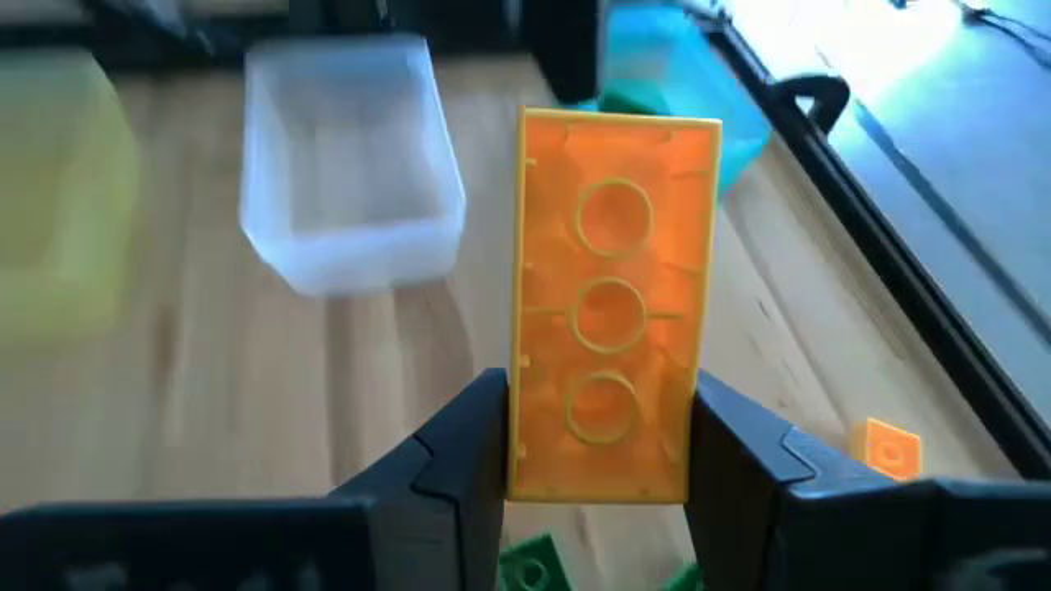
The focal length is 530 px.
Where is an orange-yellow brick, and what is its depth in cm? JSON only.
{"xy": [619, 373], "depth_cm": 8.9}
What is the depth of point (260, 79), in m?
0.378
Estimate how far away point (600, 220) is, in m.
0.087
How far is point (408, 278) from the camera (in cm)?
36.0
